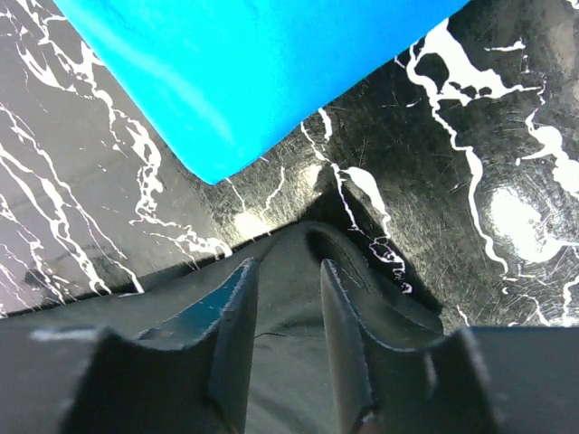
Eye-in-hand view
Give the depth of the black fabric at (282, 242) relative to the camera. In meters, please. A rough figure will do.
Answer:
0.19 meters
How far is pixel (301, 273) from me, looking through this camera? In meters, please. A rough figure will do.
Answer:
0.19 meters
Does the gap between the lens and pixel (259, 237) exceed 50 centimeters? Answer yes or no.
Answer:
no
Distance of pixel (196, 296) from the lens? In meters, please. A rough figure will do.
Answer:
0.24 meters
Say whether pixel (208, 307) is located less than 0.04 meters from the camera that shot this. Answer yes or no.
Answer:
no
